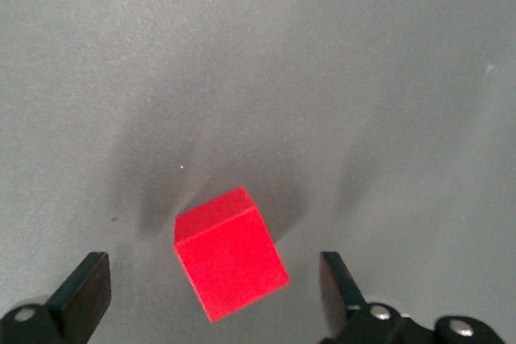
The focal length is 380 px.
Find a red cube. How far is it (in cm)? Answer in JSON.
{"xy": [229, 253], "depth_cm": 13.8}
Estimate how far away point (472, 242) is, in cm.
19.8
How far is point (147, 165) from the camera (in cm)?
17.6
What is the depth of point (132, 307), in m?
0.179
